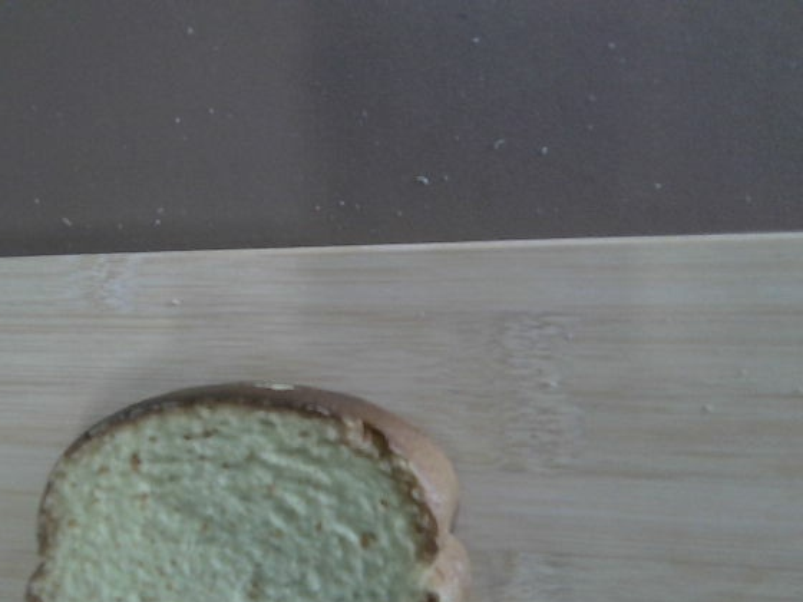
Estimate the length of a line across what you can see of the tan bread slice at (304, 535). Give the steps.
True span: about 10.5 cm
Opposite edges: (37, 535), (453, 535)
Span in pixels = 453 - 37 = 416 px
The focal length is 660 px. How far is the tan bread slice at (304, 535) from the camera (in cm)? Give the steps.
Distance from the camera = focal length * true span / span in pixels = 660 * 10.5 / 416 = 16.7 cm
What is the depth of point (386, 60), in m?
0.179
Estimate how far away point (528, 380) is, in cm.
15.7
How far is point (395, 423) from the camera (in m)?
0.158
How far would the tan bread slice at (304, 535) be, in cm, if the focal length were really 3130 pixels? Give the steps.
Distance from the camera = focal length * true span / span in pixels = 3130 * 10.5 / 416 = 79.0 cm
